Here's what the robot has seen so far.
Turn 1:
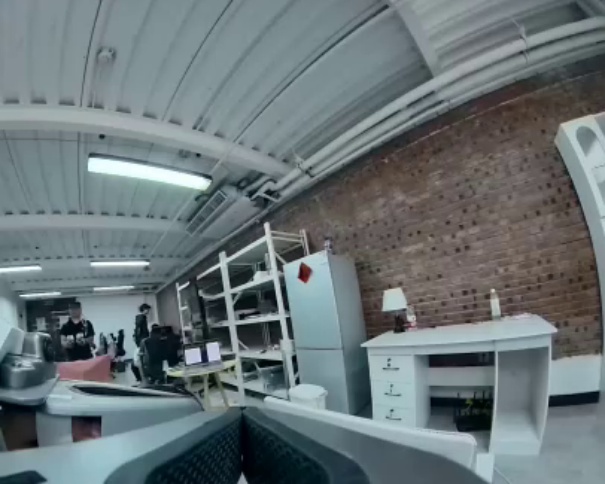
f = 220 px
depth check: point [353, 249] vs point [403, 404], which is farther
Point [353, 249].
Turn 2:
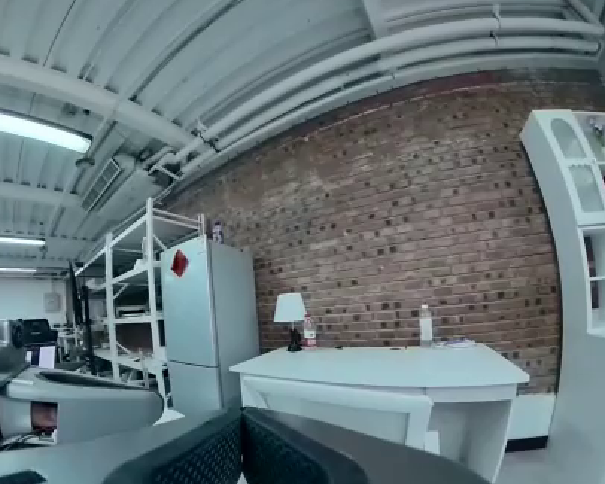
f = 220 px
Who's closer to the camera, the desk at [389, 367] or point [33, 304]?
The desk at [389, 367].
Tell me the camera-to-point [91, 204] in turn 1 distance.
240 cm.
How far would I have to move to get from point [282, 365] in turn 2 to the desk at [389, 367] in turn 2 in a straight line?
51 cm.
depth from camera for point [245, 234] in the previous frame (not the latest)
374 cm.
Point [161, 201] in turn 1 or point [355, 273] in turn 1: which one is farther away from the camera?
Point [161, 201] in turn 1.
